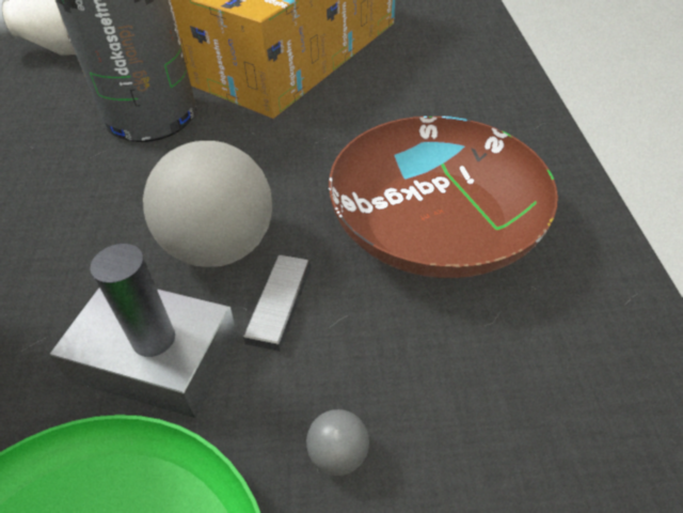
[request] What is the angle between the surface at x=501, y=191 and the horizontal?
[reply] 30°.
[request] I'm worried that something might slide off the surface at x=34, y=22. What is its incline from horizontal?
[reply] 78°.
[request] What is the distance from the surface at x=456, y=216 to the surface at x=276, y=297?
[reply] 11.6 cm.
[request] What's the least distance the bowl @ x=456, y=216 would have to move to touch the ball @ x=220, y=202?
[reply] 3.2 cm.
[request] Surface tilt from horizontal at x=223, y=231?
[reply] 76°.
